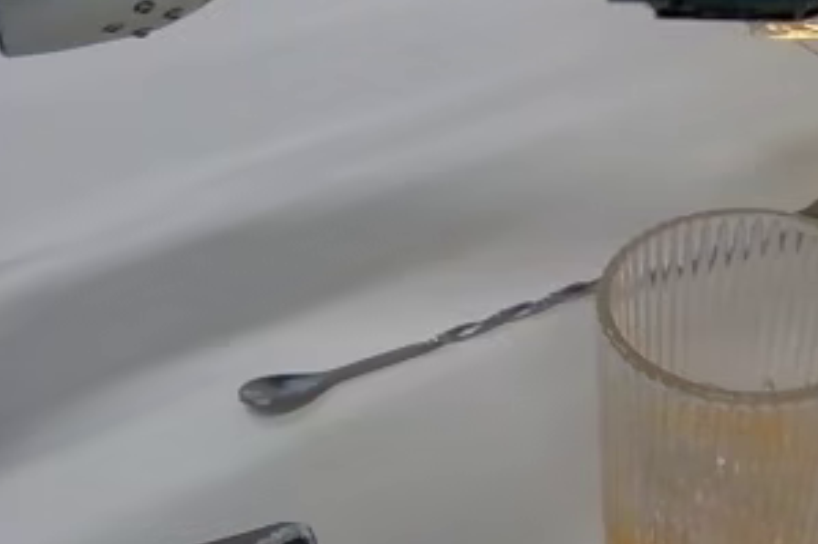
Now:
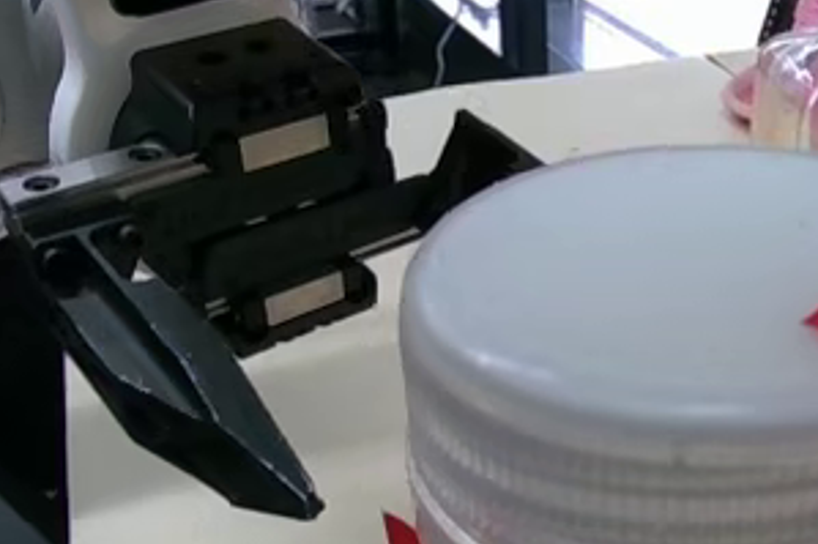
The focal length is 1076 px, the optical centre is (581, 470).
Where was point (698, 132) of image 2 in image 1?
out of view
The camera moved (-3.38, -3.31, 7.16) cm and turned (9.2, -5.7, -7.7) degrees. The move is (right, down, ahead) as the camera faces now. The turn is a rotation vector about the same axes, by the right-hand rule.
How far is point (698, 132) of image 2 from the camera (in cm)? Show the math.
In image 1: out of view, so can't triangulate
Depth ≈ 58.6 cm
